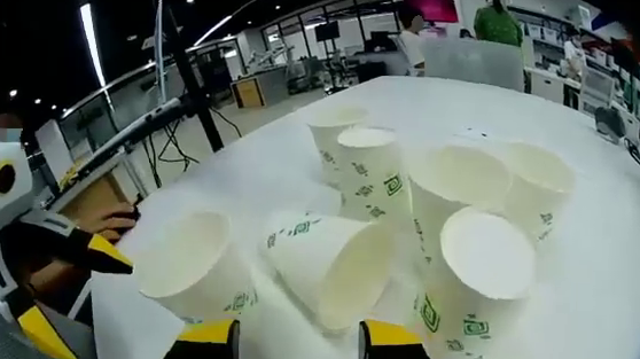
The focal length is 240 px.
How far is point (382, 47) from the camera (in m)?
3.273
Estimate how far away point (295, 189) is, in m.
0.318
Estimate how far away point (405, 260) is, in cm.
18.5
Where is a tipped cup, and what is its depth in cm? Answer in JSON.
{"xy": [328, 266], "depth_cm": 12.4}
